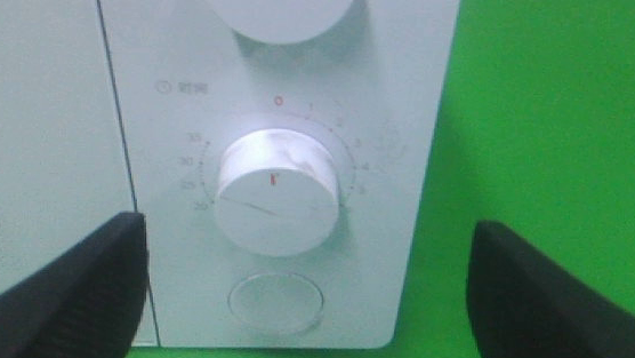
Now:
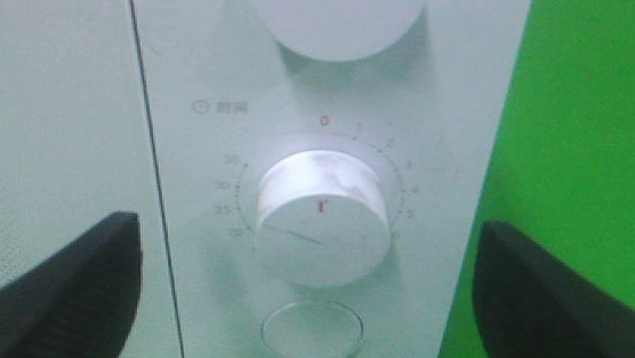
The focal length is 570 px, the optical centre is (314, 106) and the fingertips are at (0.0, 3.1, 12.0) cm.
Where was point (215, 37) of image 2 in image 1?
[174, 21]
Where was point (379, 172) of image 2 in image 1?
[331, 149]
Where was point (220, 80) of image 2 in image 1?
[181, 62]
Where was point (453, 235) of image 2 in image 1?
[402, 209]
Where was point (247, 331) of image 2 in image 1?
[215, 300]
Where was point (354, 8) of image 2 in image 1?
out of view
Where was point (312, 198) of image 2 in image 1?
[264, 171]
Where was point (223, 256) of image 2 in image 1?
[190, 228]
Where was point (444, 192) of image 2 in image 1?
[392, 169]
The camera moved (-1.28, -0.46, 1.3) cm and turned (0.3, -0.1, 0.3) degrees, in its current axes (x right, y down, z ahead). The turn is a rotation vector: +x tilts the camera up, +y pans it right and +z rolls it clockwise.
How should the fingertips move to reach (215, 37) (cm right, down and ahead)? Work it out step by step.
Same point in image 1: (174, 21)
Lens distortion: small
Corrected for the turn = (174, 21) rotated by (-0.3, 0.1, -0.3) degrees = (175, 25)
Parallax in x = 175 - 215 = -40 px
Pixels from centre = 175 - 314 = -139 px
Depth = (focal length · move right - pixels from centre · move ahead) / parallax = (570 · (-1.28) - (-139) · 1.3) / (-40) = (-729.6 - (-180.7)) / (-40) = -548.9 / (-40) = 13.7 cm
Right of the camera = (x - centre x) · depth / focal length = (215 - 314) · 13.7 / 570 = -2.4 cm
Down from the camera = (y - centre y) · depth / focal length = (37 - 106) · 13.7 / 570 = -1.7 cm
From the fingertips = (right, down, depth) - fingertips = (-2.4, -1.7, 13.7) - (0.0, 3.1, 12.0) = (-2.4, -4.8, 1.7) cm
Between the fingers? no
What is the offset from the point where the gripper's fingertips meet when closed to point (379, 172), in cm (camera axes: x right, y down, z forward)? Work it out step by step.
Same point in image 1: (331, 149)
Lens distortion: small
Corrected for the turn = (331, 149) rotated by (-0.3, 0.1, -0.3) degrees = (332, 152)
Parallax in x = 332 - 379 = -47 px
Pixels from centre = 332 - 314 = 18 px
Depth = (focal length · move right - pixels from centre · move ahead) / parallax = (570 · (-1.28) - 18 · 1.3) / (-47) = (-729.6 - 23.4) / (-47) = -753 / (-47) = 16.0 cm
Right of the camera = (x - centre x) · depth / focal length = (379 - 314) · 16.0 / 570 = 1.8 cm
Down from the camera = (y - centre y) · depth / focal length = (172 - 106) · 16.0 / 570 = 1.9 cm
From the fingertips = (right, down, depth) - fingertips = (1.8, 1.9, 16.0) - (0.0, 3.1, 12.0) = (1.8, -1.2, 4.0) cm
Between the fingers? no
